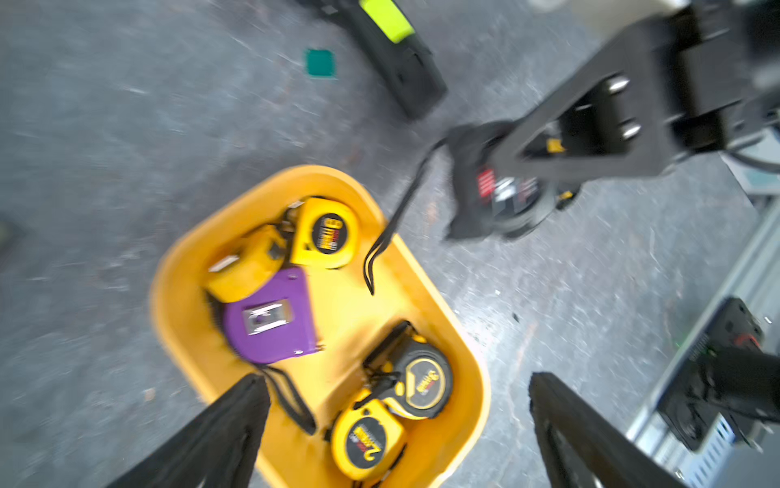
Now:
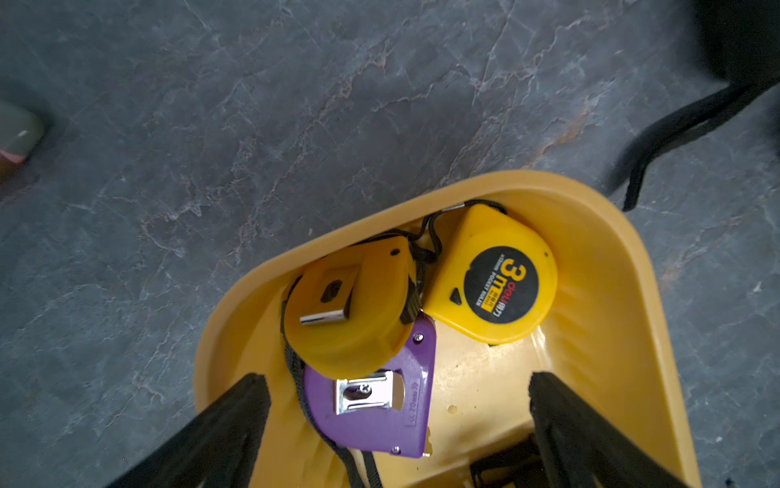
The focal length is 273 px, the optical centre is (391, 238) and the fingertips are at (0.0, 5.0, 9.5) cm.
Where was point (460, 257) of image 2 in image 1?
[305, 226]
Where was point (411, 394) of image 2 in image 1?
[299, 311]
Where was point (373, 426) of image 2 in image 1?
[278, 339]
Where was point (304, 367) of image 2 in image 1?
[222, 307]
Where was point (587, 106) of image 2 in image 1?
[358, 141]
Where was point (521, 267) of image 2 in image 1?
[339, 221]
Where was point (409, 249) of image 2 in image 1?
[275, 228]
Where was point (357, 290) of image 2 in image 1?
[244, 247]
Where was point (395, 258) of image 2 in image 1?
[265, 232]
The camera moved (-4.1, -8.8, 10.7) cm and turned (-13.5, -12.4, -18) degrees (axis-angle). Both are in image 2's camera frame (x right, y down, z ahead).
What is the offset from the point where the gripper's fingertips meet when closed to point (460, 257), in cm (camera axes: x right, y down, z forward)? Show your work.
Same point in image 1: (305, 226)
Lens distortion: small
With the camera's turn undone = (305, 226) rotated by (13.5, 12.4, 18) degrees = (381, 145)
Disparity in y = 145 − 257 = -112 px
Pixels from centre = 145 − 238 = -93 px
Depth = (focal length × move down − pixels from centre × move ahead) / disparity = (273 × (-8.8) − (-93) × 10.7) / (-112) = (-2402.4 − (-995.1)) / (-112) = -1407.3 / (-112) = 12.6 cm
Right of the camera = (x − centre x) × depth / focal length = (460 − 391) × 12.6 / 273 = 3.2 cm
Down from the camera = (y − centre y) × depth / focal length = (257 − 238) × 12.6 / 273 = 0.9 cm
Offset = (right, down, depth) − fingertips = (3.2, 0.9, 12.6) − (0.0, 5.0, 9.5) = (3.2, -4.1, 3.1) cm
Between the fingers? no
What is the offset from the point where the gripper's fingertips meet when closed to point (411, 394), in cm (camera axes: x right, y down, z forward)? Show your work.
Same point in image 1: (299, 311)
Lens distortion: small
With the camera's turn undone = (299, 311) rotated by (13.5, 12.4, 18) degrees = (355, 223)
Disparity in y = 223 − 394 = -171 px
Pixels from centre = 223 − 238 = -15 px
Depth = (focal length × move down − pixels from centre × move ahead) / disparity = (273 × (-8.8) − (-15) × 10.7) / (-171) = (-2402.4 − (-160.5)) / (-171) = -2241.9 / (-171) = 13.1 cm
Right of the camera ≈ 1.0 cm
Down from the camera ≈ 7.0 cm
Offset = (right, down, depth) − fingertips = (1.0, 7.0, 13.1) − (0.0, 5.0, 9.5) = (1.0, 2.0, 3.6) cm
Between the fingers? no
